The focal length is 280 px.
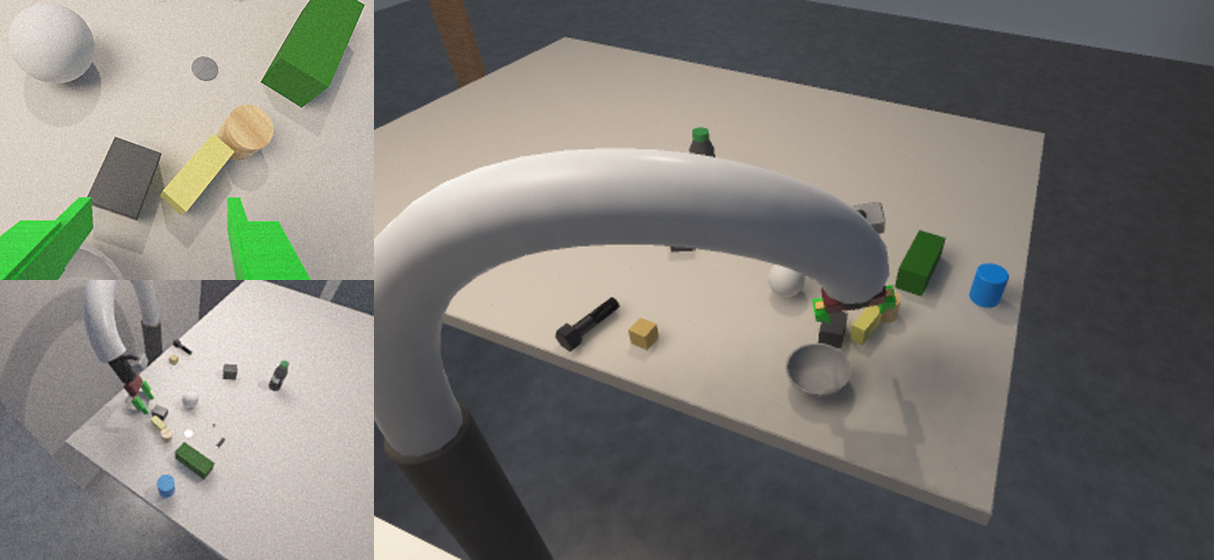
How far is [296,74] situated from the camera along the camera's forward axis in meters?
0.227

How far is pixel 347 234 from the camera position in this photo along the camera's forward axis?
23.0 cm

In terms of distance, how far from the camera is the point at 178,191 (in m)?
0.189

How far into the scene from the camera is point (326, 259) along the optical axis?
0.222 meters

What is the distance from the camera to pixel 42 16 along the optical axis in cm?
18.1

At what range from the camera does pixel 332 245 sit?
0.226 m

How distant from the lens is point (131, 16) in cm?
25.9

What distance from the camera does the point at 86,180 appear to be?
211 millimetres

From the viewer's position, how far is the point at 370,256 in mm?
228
